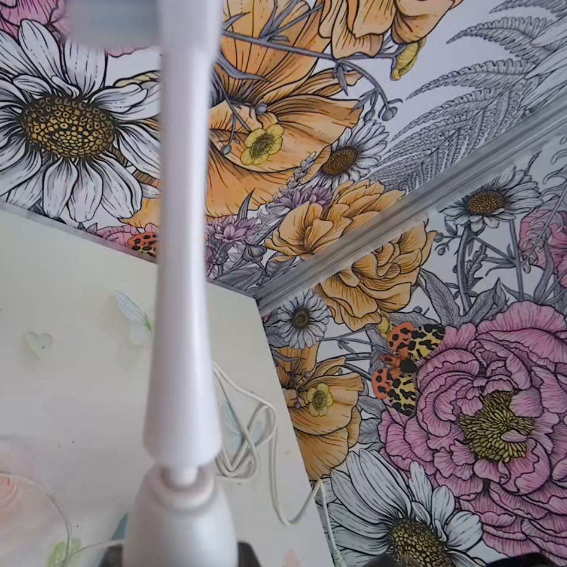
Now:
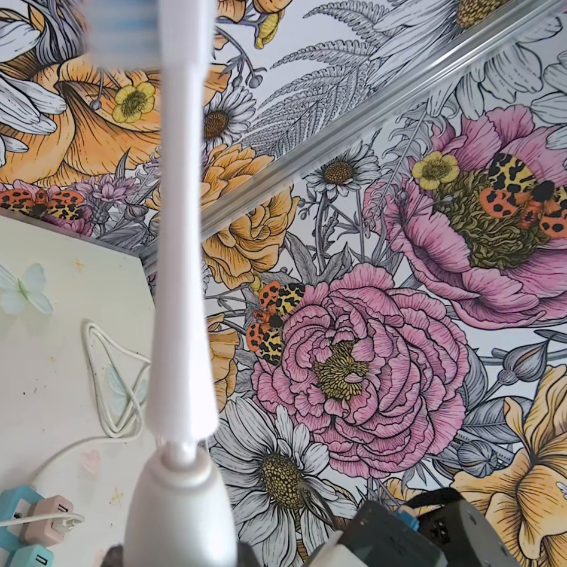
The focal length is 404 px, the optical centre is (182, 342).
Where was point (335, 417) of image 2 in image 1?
[489, 482]
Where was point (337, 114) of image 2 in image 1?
[482, 141]
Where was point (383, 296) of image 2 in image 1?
[552, 340]
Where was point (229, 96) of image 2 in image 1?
[360, 131]
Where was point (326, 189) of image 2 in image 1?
[469, 222]
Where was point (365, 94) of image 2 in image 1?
[518, 116]
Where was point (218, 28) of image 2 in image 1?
[351, 64]
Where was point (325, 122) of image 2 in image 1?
[468, 151]
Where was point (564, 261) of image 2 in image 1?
out of view
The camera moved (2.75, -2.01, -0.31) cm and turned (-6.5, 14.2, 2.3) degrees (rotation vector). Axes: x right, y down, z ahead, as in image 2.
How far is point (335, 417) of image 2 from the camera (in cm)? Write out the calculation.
Match in image 1: (489, 482)
Lens distortion: small, but non-square pixels can throw off triangulation
Estimated depth ~ 73.0 cm
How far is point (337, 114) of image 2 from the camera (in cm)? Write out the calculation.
Match in image 1: (482, 141)
Lens distortion: small, but non-square pixels can throw off triangulation
Estimated depth ~ 69.6 cm
